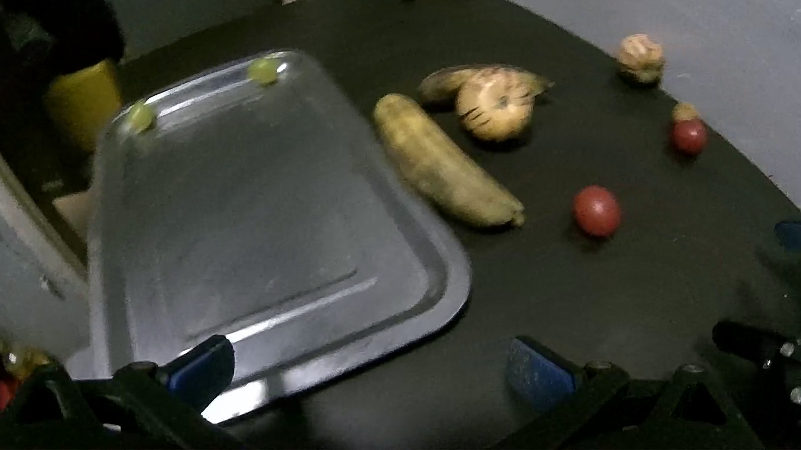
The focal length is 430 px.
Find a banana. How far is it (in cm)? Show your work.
Position in the image: (445, 164)
Endpoints: (419, 194), (462, 150)
Apparent size = √((462 - 419)² + (194 - 150)²) = 62 px
True size ≈ 3.8 cm
Distance = focal length × true size / apparent size = 430 × 3.8 / 62 = 26.4 cm
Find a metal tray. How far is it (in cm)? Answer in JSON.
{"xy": [274, 228], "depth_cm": 26.6}
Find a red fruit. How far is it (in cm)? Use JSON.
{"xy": [596, 210], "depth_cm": 23.3}
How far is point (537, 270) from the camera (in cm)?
23.6
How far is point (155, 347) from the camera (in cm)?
21.5
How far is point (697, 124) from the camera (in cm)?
27.7
